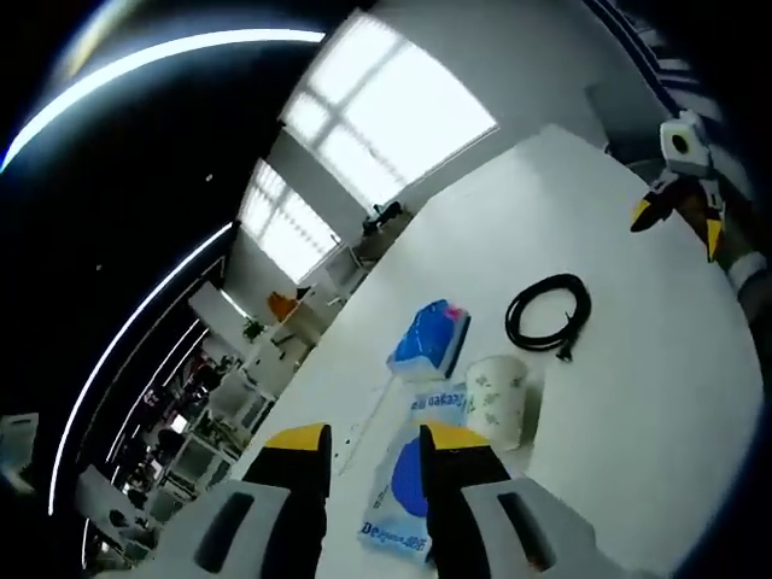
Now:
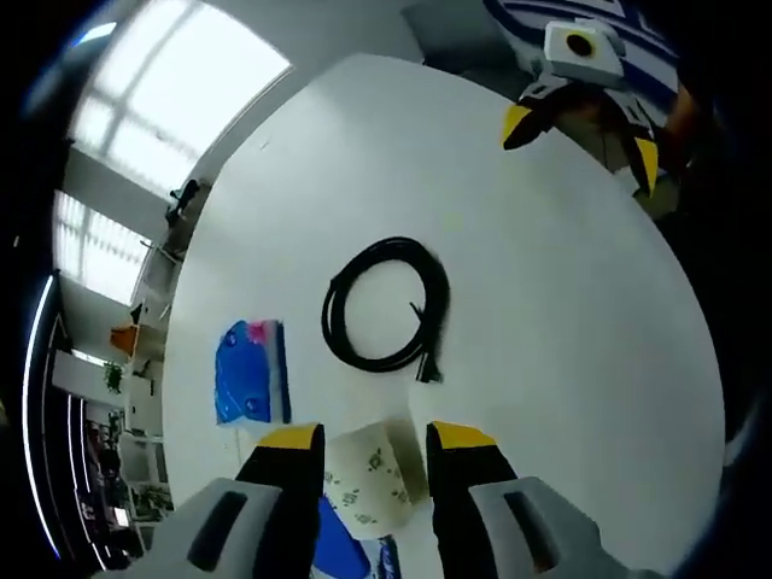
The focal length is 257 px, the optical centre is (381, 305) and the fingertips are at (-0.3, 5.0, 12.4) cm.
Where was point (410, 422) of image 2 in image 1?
[543, 382]
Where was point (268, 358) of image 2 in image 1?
[454, 330]
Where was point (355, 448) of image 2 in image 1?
[507, 369]
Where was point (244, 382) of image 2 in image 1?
[431, 337]
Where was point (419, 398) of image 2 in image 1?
[552, 369]
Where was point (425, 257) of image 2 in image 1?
[581, 288]
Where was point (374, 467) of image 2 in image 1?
[514, 385]
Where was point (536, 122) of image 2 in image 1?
[654, 212]
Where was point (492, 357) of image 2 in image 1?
[605, 352]
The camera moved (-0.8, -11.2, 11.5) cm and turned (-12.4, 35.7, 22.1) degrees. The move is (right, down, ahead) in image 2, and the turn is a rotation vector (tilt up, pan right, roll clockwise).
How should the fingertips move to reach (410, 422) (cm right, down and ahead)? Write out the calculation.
In image 1: (543, 382)
Lens distortion: large, but it has little effect on this depth
Without the rotation = (543, 382) rotated by (12.4, -35.7, -22.1) degrees = (371, 290)
Parallax in y = 290 - 422 = -132 px
Pixels from centre = 290 - 305 = -15 px
Depth = (focal length * move down - pixels from centre * move ahead) / parallax = (257 * (-11.2) - (-15) * 11.5) / (-132) = (-2878.4 - (-172.5)) / (-132) = -2705.9 / (-132) = 20.5 cm
Right of the camera: about 2.5 cm
Down from the camera: about 10.1 cm
Offset = (right, down, depth) - fingertips = (2.5, 10.1, 20.5) - (-0.3, 5.0, 12.4) = (2.8, 5.1, 8.1) cm
Between the fingers? no
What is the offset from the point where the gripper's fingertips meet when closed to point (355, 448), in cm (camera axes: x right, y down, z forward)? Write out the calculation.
In image 1: (507, 369)
Lens distortion: too large to triangulate
Estimated depth: about 15.8 cm
Right of the camera: about -1.9 cm
Down from the camera: about 9.9 cm
Offset = (right, down, depth) - fingertips = (-1.9, 9.9, 15.8) - (-0.3, 5.0, 12.4) = (-1.6, 4.9, 3.4) cm
Between the fingers? no
